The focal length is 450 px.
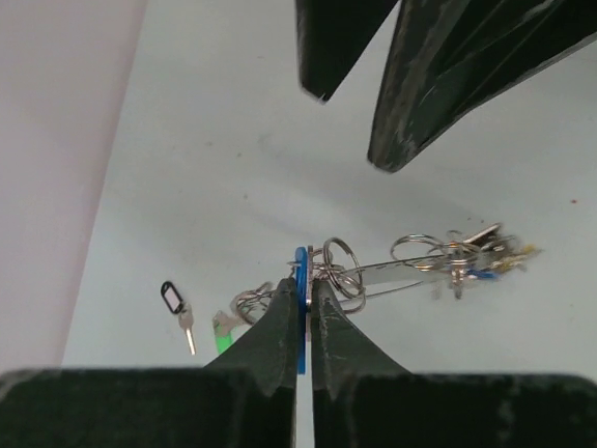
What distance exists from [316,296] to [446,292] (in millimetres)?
252

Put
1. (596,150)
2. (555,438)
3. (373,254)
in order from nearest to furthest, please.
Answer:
(555,438) → (596,150) → (373,254)

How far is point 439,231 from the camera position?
350 mm

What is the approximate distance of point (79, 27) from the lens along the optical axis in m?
0.559

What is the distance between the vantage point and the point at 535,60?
0.114 meters

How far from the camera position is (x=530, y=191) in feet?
1.023

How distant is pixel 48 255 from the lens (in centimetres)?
63.8

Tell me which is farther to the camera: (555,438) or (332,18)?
(332,18)

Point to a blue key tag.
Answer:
(301, 264)

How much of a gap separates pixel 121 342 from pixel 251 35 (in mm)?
428

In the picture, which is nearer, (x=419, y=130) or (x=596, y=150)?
(x=419, y=130)

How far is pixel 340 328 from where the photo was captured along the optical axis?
0.320 ft

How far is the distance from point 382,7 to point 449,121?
44 millimetres

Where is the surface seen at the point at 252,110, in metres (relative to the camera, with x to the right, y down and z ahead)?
(-0.049, -0.121, 0.479)

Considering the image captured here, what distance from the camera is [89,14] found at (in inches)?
22.15

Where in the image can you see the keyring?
(344, 278)

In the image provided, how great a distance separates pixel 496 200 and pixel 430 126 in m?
0.231

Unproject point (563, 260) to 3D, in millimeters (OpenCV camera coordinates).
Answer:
(181, 25, 297)

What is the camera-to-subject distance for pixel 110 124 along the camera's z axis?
634mm
